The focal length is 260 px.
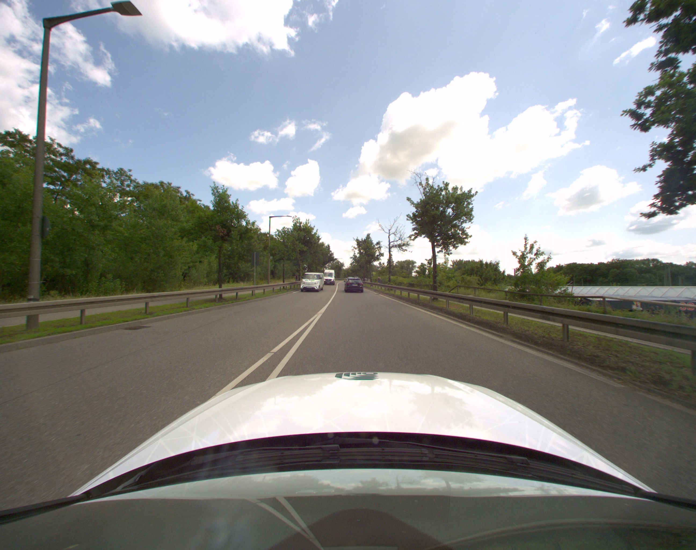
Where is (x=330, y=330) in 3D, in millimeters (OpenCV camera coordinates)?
(-632, 1562, 7234)

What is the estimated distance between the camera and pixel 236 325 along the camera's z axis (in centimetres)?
833

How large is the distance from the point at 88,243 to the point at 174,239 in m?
4.91

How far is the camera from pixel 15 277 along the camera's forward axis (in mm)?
11344

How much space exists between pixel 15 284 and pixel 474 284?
82.3 ft

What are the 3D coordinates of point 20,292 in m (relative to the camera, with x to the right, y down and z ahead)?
(-15.74, 0.90, 12.31)

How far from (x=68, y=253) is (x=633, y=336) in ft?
69.1

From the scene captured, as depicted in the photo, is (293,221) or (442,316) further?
(293,221)

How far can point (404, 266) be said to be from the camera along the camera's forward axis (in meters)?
67.7

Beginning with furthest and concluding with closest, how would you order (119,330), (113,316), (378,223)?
1. (378,223)
2. (113,316)
3. (119,330)

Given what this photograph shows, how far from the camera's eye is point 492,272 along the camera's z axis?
2219cm

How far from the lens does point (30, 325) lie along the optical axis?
292 inches

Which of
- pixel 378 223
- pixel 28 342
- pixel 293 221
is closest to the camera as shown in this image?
pixel 28 342

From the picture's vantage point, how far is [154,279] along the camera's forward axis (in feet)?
61.6

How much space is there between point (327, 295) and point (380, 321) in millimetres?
11734

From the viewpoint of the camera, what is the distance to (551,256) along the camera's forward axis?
1259 cm

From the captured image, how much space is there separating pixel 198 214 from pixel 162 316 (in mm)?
6559

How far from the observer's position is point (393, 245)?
27.0 meters

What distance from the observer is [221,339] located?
637 centimetres

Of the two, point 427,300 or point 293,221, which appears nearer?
point 427,300

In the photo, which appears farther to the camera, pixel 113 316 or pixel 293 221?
pixel 293 221

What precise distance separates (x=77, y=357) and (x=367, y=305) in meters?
10.4

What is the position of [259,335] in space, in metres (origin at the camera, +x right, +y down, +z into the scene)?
(-2.41, 1.59, 6.73)
